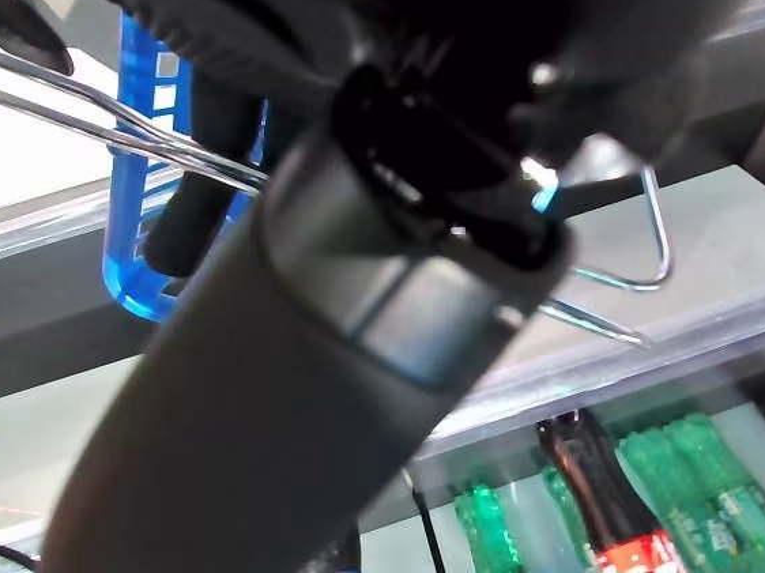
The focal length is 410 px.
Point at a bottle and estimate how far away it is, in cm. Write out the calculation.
Pixel: (494, 551)
Edges: (467, 539), (505, 526)
Apparent size = sqrt((505 - 467)**2 + (539 - 526)**2) = 40 px
Physical size ~ 4.9 cm
Depth = focal length * physical size / apparent size = 410 * 4.9 / 40 = 50.2 cm
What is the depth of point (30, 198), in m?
0.673
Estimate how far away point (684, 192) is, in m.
0.808
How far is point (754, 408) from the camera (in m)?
0.567
